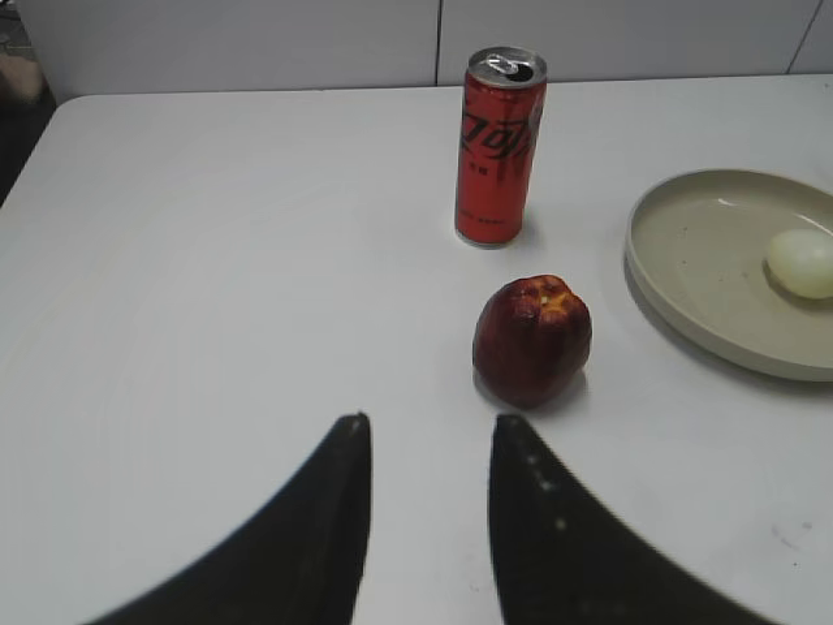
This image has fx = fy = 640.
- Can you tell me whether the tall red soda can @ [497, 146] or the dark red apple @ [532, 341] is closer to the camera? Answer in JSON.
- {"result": "dark red apple"}
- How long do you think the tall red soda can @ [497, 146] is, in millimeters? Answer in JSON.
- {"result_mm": 139}
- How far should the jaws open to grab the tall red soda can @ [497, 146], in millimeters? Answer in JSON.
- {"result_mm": 51}
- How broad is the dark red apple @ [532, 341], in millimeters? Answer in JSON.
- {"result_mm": 73}
